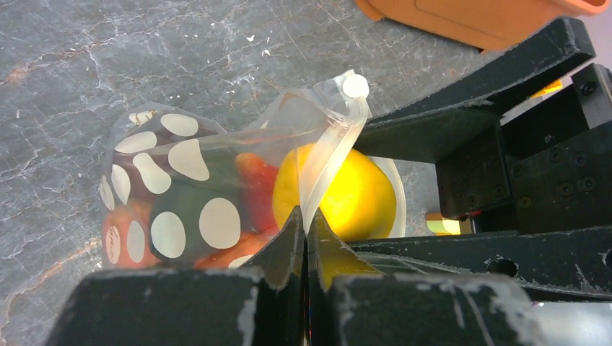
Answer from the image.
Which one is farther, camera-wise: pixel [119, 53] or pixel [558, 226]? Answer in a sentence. It would be pixel [119, 53].
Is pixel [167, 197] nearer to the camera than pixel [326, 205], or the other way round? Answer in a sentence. Pixel [326, 205] is nearer the lens.
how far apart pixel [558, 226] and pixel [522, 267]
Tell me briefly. Estimated: 0.030 meters.
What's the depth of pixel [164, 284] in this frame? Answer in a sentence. It's 0.033 meters away.
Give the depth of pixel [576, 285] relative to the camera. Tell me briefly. 0.098 meters, roughly.
